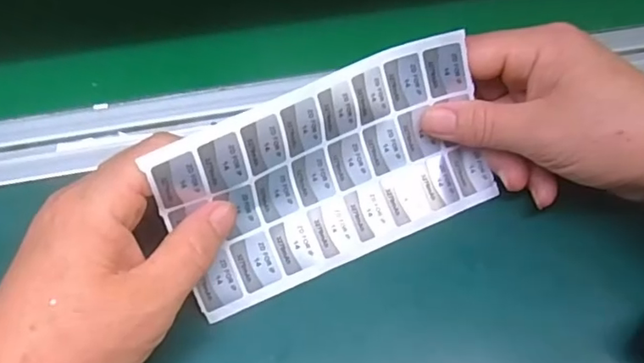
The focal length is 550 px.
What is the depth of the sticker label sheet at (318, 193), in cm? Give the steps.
Edge pixels: (165, 227), (473, 90)
True size ~ 15.9 cm
Size in the image = sqrt((473 - 165)**2 + (227 - 90)**2) = 337 px
Depth = focal length * true size / size in the image = 550 * 15.9 / 337 = 25.9 cm
